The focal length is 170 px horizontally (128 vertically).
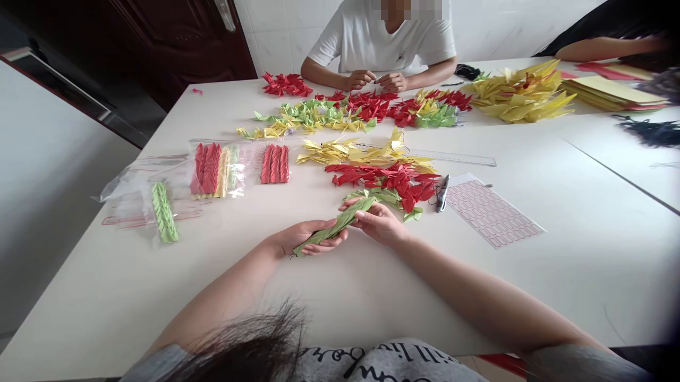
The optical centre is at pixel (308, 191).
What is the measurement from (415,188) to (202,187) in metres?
0.46

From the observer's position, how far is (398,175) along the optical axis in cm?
37.3

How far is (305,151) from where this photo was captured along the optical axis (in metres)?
0.47

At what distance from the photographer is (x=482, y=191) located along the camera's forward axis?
38.8cm

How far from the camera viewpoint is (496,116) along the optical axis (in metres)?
0.54

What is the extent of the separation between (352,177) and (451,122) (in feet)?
1.44

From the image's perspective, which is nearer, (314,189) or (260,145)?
(314,189)

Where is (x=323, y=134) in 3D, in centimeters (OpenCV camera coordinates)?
(4.8, -24.0, 53.1)

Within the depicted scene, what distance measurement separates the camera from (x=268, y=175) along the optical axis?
42.8cm

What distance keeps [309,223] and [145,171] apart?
19.60 inches

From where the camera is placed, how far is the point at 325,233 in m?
0.28

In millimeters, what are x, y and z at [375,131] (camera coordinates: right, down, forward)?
(211, -249, 522)

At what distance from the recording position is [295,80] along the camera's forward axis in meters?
0.74

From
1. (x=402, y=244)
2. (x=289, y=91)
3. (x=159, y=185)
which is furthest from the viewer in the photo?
(x=289, y=91)

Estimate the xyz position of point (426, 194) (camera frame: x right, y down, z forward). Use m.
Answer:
(0.260, 0.006, 0.368)

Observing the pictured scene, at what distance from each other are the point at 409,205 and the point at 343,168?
17.7cm

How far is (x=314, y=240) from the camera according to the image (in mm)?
281

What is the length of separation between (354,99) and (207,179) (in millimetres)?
607

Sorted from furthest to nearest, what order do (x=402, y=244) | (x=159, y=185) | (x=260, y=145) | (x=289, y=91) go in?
(x=289, y=91)
(x=260, y=145)
(x=159, y=185)
(x=402, y=244)

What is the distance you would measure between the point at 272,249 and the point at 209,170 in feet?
0.92

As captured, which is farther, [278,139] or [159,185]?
[278,139]

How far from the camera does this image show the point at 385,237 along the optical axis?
0.28 m

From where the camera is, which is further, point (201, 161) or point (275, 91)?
point (275, 91)
